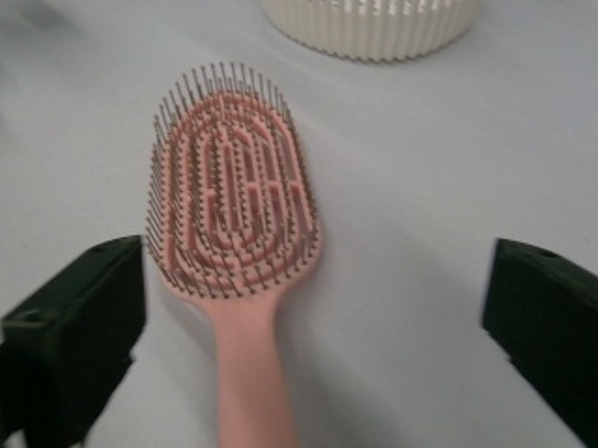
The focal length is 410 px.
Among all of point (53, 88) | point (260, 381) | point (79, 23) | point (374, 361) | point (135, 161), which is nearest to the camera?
point (260, 381)

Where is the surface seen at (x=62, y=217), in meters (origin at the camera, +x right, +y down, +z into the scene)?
(-0.117, -0.003, 0.194)

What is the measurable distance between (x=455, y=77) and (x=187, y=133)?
0.153 metres

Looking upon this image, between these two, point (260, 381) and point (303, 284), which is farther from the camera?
point (303, 284)

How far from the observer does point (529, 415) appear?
0.451 feet

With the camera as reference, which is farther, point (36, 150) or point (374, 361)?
point (36, 150)

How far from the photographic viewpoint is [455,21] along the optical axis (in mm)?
237

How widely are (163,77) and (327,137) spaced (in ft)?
0.384

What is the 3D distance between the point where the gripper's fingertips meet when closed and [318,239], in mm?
57

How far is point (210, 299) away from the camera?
0.145m

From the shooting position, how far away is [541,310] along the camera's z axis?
3.15 inches

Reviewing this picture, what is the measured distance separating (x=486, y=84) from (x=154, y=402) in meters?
0.228

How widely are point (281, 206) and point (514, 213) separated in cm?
10.2

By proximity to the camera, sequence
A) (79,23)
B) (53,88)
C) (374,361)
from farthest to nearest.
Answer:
(79,23)
(53,88)
(374,361)

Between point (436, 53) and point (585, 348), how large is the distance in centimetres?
21.9

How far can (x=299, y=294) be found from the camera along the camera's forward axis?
166 mm

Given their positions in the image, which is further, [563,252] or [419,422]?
[563,252]

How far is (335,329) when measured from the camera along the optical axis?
0.157 m

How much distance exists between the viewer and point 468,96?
8.90 inches

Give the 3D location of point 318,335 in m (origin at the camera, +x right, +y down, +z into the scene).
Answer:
(0.007, 0.042, 0.156)

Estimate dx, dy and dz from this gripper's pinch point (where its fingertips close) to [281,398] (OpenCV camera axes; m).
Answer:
(-0.007, 0.046, 0.010)

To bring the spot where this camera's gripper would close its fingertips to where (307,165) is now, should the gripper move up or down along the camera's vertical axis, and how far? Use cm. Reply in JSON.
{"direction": "up", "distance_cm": 3.6}

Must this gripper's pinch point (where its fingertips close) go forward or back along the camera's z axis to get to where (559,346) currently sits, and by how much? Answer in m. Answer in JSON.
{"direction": "back", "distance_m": 0.037}

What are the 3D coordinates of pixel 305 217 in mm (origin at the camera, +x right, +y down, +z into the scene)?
(3, -3, 177)

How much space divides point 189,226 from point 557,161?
0.174 m

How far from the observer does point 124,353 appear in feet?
0.256

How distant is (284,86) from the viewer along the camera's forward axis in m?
0.238
